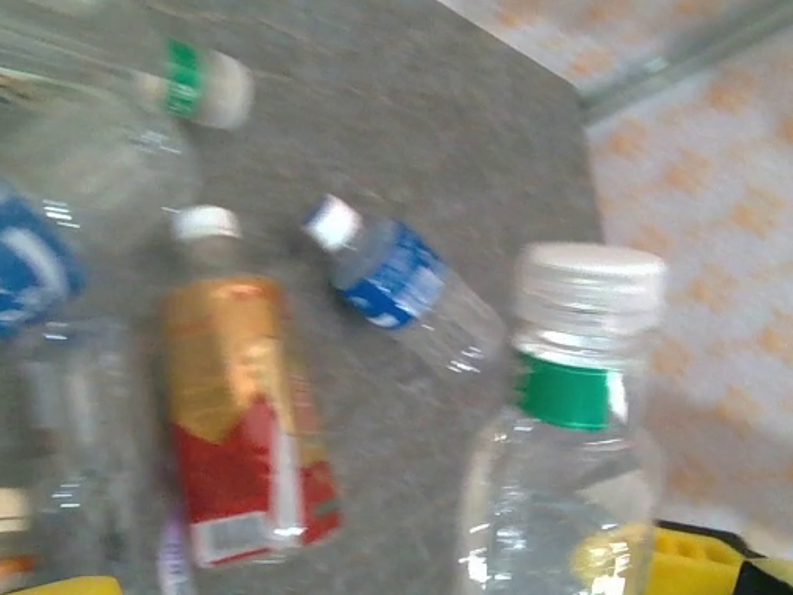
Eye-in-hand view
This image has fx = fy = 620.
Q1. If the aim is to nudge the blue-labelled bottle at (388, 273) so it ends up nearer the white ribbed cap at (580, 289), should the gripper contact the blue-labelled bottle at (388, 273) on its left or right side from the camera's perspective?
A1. Left.

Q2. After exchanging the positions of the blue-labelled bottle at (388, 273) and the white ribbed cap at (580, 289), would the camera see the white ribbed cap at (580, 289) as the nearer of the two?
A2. No.

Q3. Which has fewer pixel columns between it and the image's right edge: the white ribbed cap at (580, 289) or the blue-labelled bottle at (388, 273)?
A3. The white ribbed cap.

